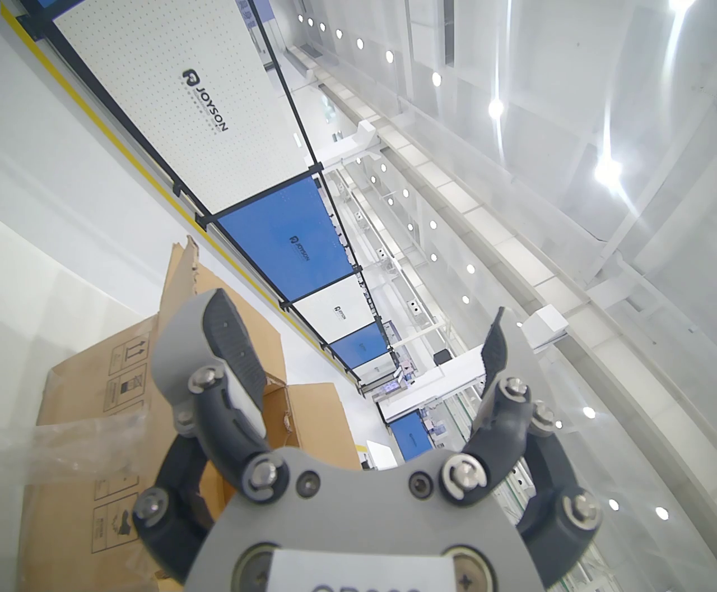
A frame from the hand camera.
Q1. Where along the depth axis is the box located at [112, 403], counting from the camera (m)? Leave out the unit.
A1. 0.24

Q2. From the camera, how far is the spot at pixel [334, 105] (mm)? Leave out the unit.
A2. 7374

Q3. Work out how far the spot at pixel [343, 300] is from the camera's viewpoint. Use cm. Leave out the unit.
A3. 389

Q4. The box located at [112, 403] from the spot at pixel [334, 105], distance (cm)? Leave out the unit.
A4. 902

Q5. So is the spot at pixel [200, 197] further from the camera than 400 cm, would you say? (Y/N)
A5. N

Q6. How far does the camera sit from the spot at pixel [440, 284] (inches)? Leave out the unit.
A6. 296

